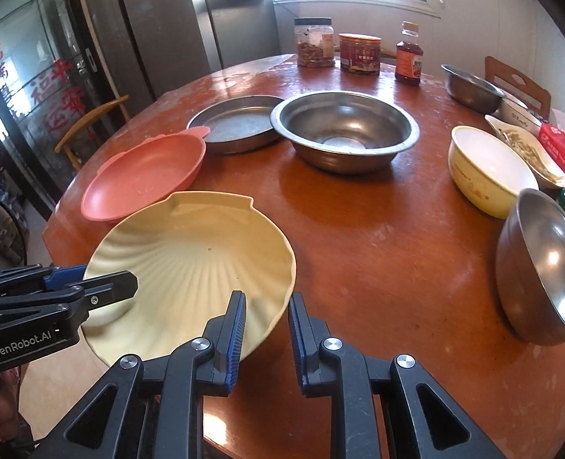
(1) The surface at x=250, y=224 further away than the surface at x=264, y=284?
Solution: yes
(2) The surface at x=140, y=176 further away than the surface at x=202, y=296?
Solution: yes
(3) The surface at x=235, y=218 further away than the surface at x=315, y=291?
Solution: yes
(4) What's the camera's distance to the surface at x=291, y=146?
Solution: 25.1 cm
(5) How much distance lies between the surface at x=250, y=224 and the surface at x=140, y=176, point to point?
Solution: 18.1 cm
